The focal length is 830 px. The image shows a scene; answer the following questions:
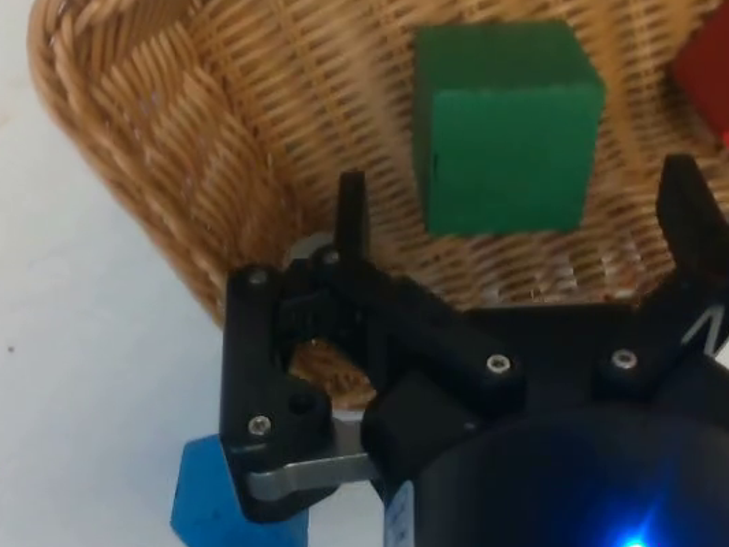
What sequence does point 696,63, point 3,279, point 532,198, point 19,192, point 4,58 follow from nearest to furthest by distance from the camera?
1. point 532,198
2. point 696,63
3. point 4,58
4. point 19,192
5. point 3,279

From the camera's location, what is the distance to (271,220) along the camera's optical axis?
30.4 cm

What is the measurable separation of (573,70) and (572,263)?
98mm

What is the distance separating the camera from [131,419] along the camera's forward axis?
409 millimetres

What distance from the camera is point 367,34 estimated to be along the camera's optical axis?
27.3 centimetres

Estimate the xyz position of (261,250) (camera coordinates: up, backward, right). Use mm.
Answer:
(8, -299, -37)

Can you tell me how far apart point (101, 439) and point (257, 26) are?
0.24 m

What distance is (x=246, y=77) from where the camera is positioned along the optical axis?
28.2 centimetres

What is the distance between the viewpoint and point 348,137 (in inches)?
11.68

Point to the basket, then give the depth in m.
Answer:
[197,157], 0.274 m

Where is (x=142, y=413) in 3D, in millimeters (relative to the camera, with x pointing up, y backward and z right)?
(-68, -407, -108)

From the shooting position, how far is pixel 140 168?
24.9 cm

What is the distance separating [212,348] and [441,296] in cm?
11.7

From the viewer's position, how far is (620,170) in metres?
0.31

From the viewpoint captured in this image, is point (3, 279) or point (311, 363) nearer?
point (311, 363)

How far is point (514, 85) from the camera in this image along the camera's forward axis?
0.725 feet

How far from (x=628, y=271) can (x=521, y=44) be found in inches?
3.84
